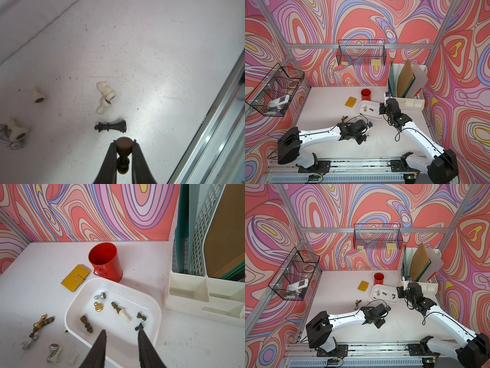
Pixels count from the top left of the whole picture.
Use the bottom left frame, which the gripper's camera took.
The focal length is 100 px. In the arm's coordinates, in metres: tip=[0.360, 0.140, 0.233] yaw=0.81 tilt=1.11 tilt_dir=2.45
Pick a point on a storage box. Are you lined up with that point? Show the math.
Storage box: at (123, 286)
Going straight down, the gripper lands at: (135, 349)
Error right in the picture: about -0.022 m
Error up in the picture: about 0.143 m
Picture right, in the arm's axes = (cos(yaw), sin(yaw)) = (cos(0.81), sin(0.81)) = (0.689, 0.724)
Picture up, in the arm's axes = (-sin(yaw), cos(yaw)) = (-0.724, 0.689)
Move = error right * picture right + error up * picture up = -0.022 * (0.689, 0.724) + 0.143 * (-0.724, 0.689) = (-0.119, 0.083) m
Target = tip + move = (0.360, 0.140) + (-0.119, 0.083) = (0.241, 0.223) m
Distance to move = sqrt((-0.119)^2 + 0.083^2) = 0.145 m
Lined up (within 0.02 m)? 0.145 >= 0.02, so no
